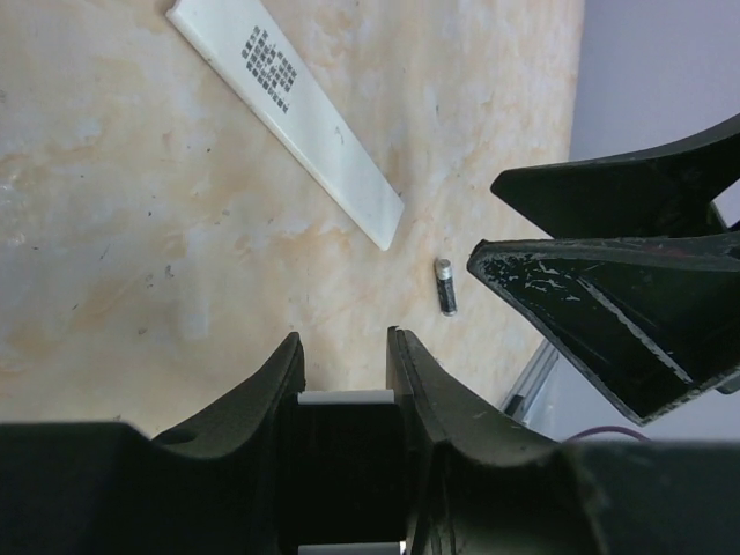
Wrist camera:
Comparing pixel [143, 137] and pixel [359, 108], the more distant object is pixel [359, 108].
From the viewpoint, pixel [703, 24] is farther than pixel [224, 95] by approximately 39.5 cm.
The camera sees pixel [326, 380] at a depth of 23.6 cm.
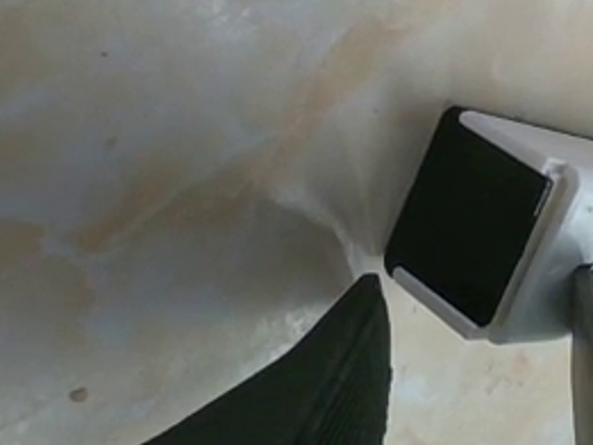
The camera sees pixel [305, 187] at a depth of 13.9 cm.
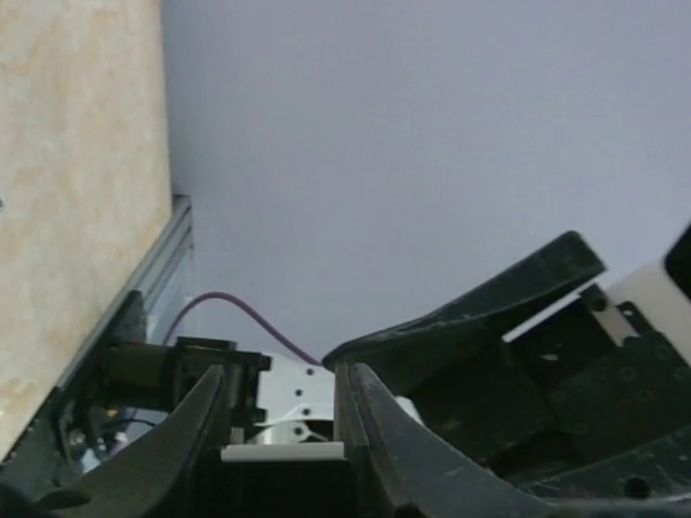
The camera sees pixel [312, 46] at a depth of 73.7 cm.
